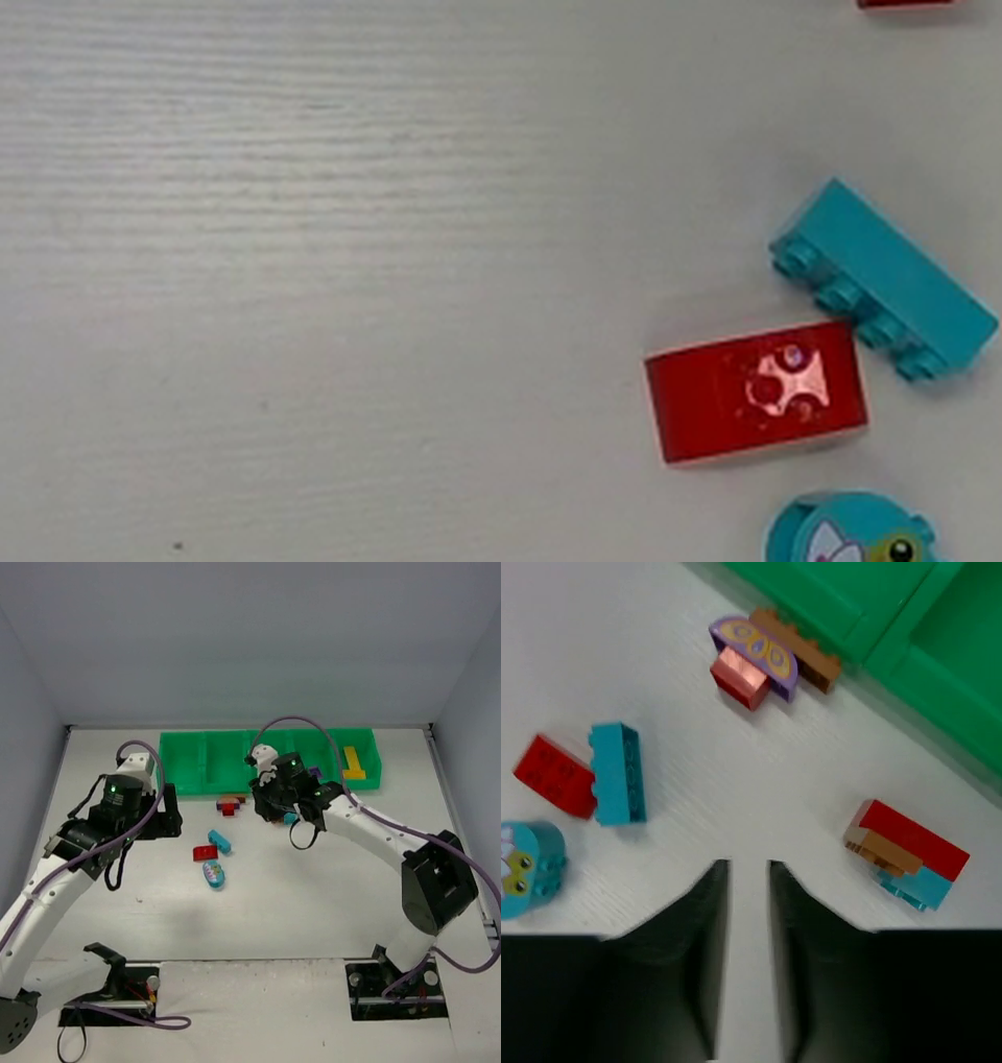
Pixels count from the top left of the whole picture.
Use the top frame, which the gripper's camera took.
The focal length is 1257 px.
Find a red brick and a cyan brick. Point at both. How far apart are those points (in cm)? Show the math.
Red brick: at (757, 390), depth ≈ 35.4 cm
Cyan brick: at (885, 276), depth ≈ 34.7 cm
Offset in the image plane ≈ 4.7 cm
Depth offset = 35.4 - 34.7 = 0.7 cm
Total distance = √(offset in the image plane² + depth offset²) = √(4.7² + 0.7²) = 4.8 cm
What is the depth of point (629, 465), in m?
0.365
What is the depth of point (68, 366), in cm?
33.9
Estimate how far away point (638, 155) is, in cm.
36.7
